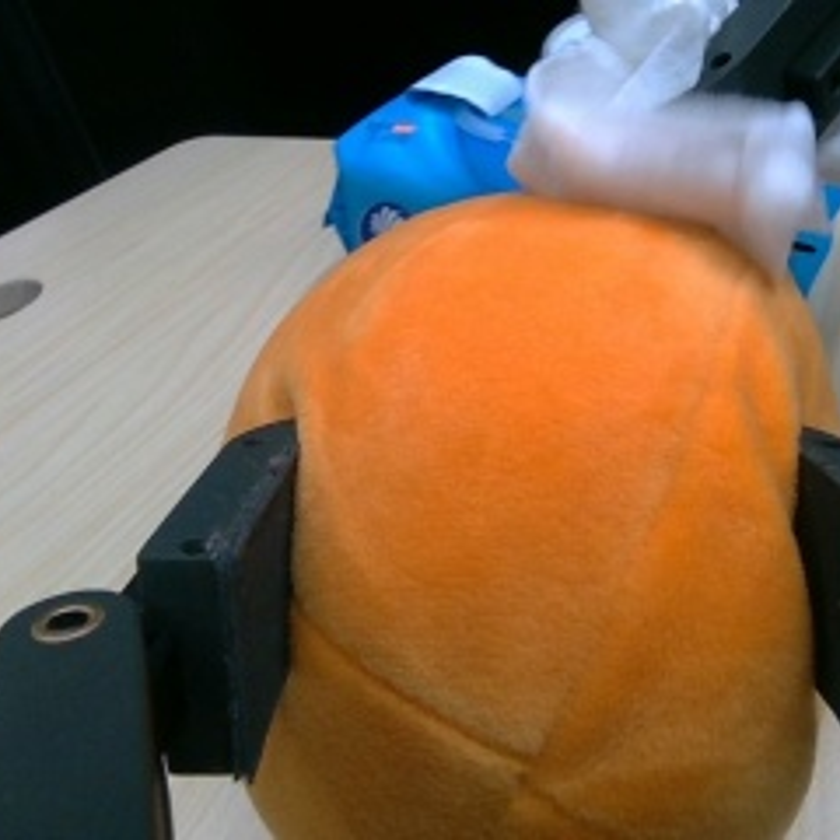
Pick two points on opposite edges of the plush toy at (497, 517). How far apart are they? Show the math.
Actual size ≈ 5.2 cm
Opposite edges: (299, 517), (789, 517)
Size in the image = 789 - 299 = 490 px
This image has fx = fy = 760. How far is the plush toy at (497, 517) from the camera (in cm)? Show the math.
Distance = focal length × actual size / size in the image = 760 × 5.2 / 490 = 8.1 cm
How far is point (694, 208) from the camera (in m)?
0.101
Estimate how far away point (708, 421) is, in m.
0.077
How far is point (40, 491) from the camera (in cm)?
28.3
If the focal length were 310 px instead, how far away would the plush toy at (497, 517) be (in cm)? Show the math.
Distance = focal length × actual size / size in the image = 310 × 5.2 / 490 = 3.3 cm
